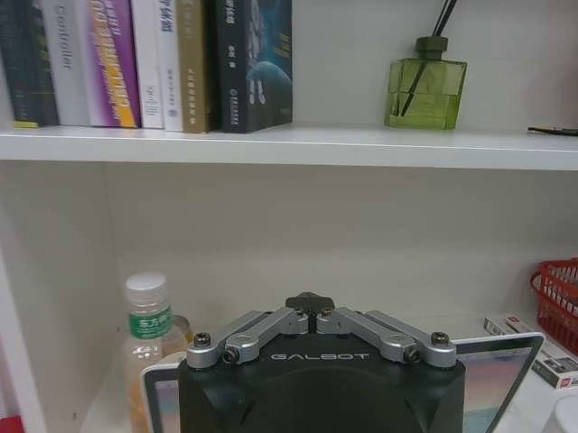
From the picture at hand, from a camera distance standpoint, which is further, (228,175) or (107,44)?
(228,175)

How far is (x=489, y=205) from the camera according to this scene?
57.7 centimetres

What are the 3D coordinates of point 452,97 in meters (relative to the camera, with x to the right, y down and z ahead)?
(0.213, -0.164, 0.466)

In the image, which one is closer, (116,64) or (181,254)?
(116,64)

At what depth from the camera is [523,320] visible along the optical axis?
0.64 metres

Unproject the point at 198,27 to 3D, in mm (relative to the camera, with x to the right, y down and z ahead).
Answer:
(-71, -149, 271)

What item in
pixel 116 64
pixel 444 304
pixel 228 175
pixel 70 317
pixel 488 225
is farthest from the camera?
pixel 444 304

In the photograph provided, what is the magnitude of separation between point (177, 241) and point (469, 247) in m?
0.47

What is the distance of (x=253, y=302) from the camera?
1.901 feet

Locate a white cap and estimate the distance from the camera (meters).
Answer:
(146, 282), 0.330 meters

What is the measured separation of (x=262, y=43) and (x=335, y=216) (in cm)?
27.9

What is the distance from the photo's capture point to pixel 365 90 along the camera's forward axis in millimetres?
489

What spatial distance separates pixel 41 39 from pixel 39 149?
10.5 centimetres

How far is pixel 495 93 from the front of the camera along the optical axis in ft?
1.70

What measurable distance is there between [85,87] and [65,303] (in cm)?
21.8

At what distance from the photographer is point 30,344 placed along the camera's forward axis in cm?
30.5

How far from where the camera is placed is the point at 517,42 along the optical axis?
0.50m

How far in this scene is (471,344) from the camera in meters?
0.26
